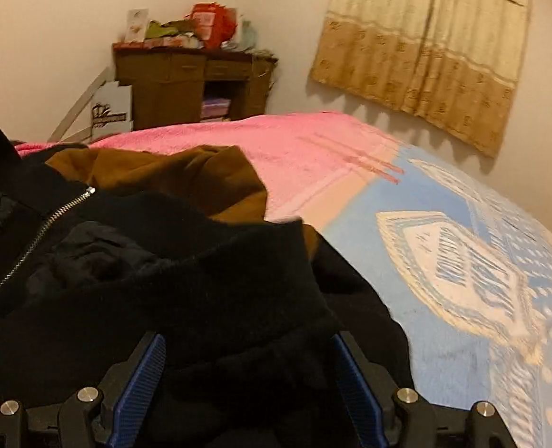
What's the range from the camera to point (271, 267)?
a. 0.18m
b. 0.27m
c. 0.12m
d. 0.08m
-> c
How do point (113, 39) and point (267, 93) compare, which is closer to the camera?
a. point (267, 93)
b. point (113, 39)
-> b
Guess how far point (113, 25) is from the lens.
a. 1.33m
b. 2.06m
-> a
What is the depth value of point (71, 136)?
a. 2.24m
b. 1.00m
c. 0.66m
d. 1.49m
-> d
